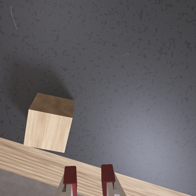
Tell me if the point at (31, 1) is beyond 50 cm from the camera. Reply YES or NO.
NO
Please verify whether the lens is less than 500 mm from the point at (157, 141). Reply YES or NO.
YES
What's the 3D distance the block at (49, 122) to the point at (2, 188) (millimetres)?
1502 mm
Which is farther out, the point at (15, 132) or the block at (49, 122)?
the point at (15, 132)
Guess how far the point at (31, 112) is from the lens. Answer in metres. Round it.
0.20 m
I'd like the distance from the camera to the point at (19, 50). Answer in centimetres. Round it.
22 cm
